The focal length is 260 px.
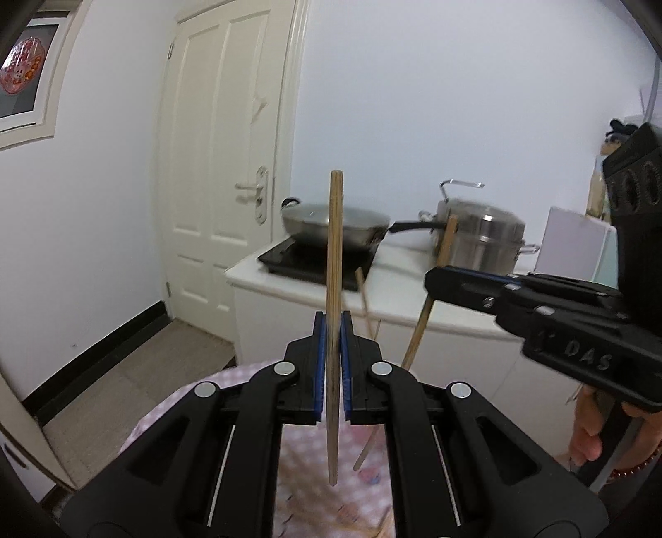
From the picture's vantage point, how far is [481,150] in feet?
2.533

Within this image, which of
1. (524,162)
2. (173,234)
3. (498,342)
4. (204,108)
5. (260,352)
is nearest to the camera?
(498,342)

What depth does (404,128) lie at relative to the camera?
82.7 centimetres

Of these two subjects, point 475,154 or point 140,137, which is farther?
point 140,137

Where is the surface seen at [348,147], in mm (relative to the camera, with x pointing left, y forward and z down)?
(-56, 901, -404)

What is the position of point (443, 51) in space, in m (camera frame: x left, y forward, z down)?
(-0.416, 0.676, -0.774)

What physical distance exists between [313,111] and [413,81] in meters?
0.405

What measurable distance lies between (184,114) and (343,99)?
856mm

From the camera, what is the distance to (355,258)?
69.0 centimetres

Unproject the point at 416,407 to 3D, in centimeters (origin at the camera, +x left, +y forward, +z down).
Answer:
(-2.3, 5.9, 4.2)

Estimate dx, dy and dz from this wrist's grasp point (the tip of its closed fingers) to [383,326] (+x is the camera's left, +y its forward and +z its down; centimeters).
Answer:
(-10.8, 40.8, 12.0)

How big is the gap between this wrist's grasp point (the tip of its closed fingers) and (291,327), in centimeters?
50.5

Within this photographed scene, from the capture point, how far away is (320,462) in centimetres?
26.3

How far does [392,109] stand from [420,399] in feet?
3.161

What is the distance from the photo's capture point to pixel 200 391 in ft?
0.205

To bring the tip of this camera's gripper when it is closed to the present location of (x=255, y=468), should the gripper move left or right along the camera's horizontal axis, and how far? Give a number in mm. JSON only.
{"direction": "left", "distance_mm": 17}

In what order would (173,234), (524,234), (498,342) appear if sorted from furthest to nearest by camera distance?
(173,234) > (524,234) > (498,342)

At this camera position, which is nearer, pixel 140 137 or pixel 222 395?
pixel 222 395

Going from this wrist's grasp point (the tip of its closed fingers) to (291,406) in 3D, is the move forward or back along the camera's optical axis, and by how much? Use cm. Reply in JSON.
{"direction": "back", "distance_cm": 6.4}

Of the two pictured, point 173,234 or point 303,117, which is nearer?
point 303,117

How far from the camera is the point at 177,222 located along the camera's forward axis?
4.094 ft

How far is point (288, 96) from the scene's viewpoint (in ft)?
2.887

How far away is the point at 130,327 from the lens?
1211 millimetres

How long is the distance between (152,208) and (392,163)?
4.505 ft

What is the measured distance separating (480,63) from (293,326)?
1.123m

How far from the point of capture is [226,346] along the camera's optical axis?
1.375m

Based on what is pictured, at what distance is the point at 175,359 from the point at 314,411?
152.1cm
